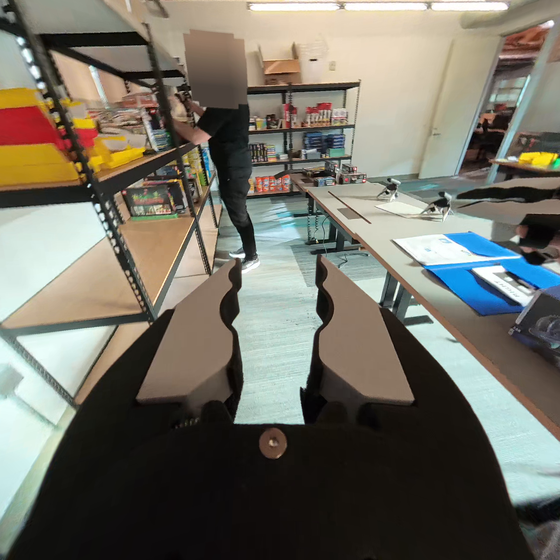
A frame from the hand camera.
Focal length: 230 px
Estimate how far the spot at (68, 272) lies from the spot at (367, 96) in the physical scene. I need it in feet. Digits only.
18.1
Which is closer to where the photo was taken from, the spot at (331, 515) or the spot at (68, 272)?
spot at (331, 515)
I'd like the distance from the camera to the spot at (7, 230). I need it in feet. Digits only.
3.5
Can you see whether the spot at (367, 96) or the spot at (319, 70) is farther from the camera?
spot at (367, 96)
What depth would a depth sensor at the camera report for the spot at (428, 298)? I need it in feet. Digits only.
2.8
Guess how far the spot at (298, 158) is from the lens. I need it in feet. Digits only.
15.3
